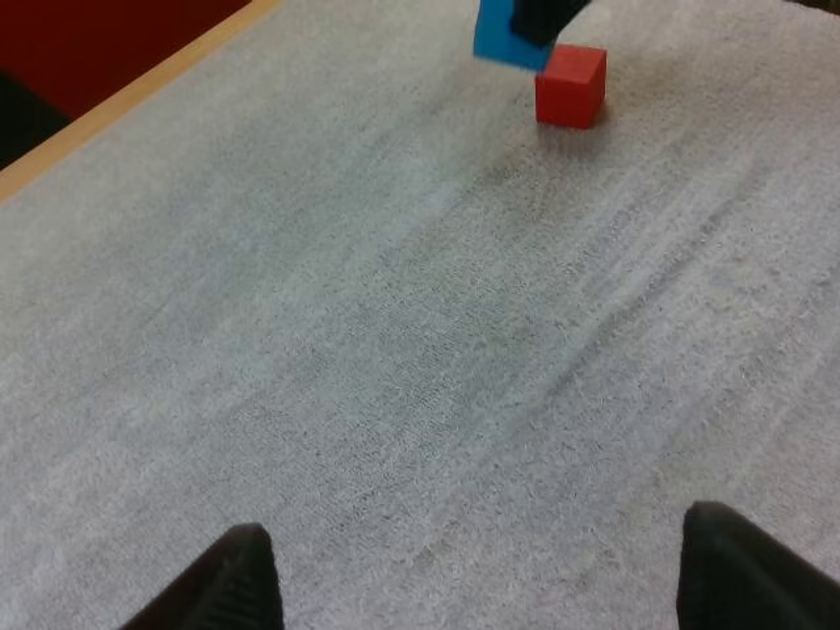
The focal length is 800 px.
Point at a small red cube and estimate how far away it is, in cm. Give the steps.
Location: (572, 79)
Edge pixels: (567, 127), (573, 46)
Apparent size = sqrt((573 - 567)^2 + (127 - 46)^2) = 81 px
Real size ≈ 5.5 cm
Distance from the camera = focal length * real size / apparent size = 800 * 5.5 / 81 = 54.3 cm
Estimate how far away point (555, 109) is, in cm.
56.9
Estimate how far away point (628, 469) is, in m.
0.402
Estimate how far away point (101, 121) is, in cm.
66.6
